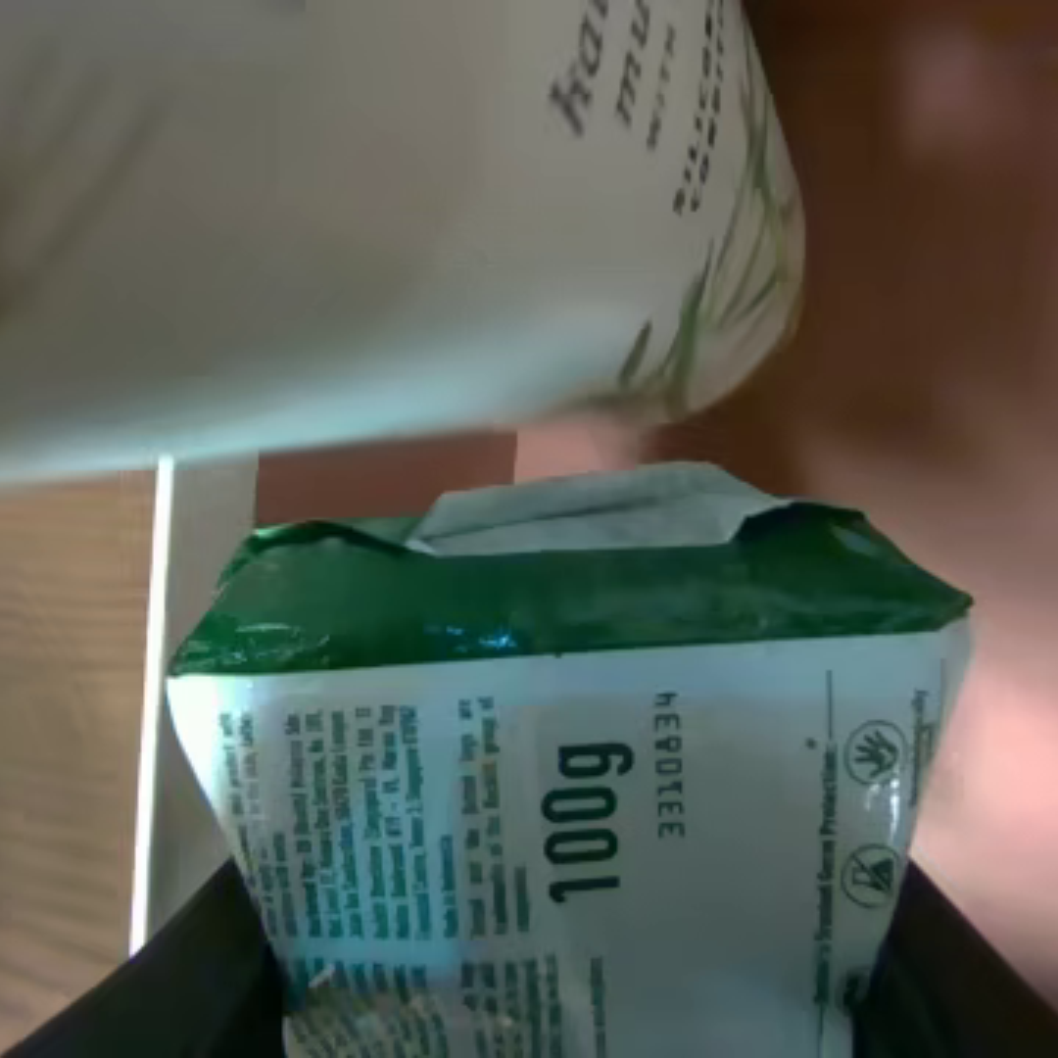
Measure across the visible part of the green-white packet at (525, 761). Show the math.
Real size ~ 5.0 cm
Endpoints: (192, 761), (927, 761)
Size in the image = 927 - 192 = 735 px
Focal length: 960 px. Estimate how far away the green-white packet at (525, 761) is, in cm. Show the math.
Depth = focal length * real size / size in the image = 960 * 5.0 / 735 = 6.5 cm
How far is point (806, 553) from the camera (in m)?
0.073
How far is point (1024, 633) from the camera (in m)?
0.151
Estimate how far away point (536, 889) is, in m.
0.067
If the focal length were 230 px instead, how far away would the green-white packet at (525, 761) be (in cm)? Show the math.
Depth = focal length * real size / size in the image = 230 * 5.0 / 735 = 1.6 cm
